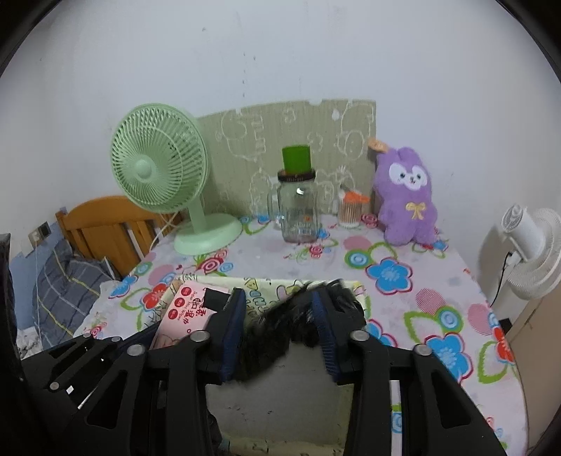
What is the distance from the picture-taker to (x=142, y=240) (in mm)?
670

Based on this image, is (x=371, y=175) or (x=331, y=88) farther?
(x=371, y=175)

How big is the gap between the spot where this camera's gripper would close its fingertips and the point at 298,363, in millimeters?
130

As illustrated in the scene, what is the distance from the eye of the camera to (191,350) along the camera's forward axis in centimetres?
6.7

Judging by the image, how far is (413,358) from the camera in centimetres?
6.0

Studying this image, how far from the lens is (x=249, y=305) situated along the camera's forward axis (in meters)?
0.22

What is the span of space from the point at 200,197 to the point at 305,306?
21.66 inches

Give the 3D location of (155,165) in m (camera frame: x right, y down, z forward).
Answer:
(-0.203, -0.124, 0.299)

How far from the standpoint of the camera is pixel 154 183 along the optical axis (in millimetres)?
319

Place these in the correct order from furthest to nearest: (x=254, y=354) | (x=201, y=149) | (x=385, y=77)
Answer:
(x=385, y=77) > (x=201, y=149) > (x=254, y=354)

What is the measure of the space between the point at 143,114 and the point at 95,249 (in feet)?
2.94

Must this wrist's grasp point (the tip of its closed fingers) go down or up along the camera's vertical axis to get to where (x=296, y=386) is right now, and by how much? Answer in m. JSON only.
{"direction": "down", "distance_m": 0.115}

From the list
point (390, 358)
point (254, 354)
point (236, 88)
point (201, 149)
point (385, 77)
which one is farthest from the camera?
point (236, 88)

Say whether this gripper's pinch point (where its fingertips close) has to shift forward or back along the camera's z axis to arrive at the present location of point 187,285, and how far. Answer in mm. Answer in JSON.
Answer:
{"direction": "forward", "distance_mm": 28}

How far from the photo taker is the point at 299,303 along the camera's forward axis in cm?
11.3

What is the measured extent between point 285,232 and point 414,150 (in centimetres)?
35.8

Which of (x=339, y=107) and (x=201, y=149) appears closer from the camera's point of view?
(x=201, y=149)

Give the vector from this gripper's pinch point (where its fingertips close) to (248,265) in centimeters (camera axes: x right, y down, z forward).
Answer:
(-5.7, 1.0, 26.5)

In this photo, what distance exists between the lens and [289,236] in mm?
433

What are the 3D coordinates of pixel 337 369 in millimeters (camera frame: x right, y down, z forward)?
(21, 46, 65)

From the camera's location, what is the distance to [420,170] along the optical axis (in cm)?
37.2

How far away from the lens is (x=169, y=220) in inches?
23.09

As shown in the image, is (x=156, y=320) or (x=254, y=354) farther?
(x=156, y=320)

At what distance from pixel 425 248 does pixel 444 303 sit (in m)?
0.15

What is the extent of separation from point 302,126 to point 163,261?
43.8 cm

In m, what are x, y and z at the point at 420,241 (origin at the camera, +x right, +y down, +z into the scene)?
(0.286, 0.002, 0.369)

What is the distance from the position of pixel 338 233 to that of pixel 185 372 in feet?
1.40
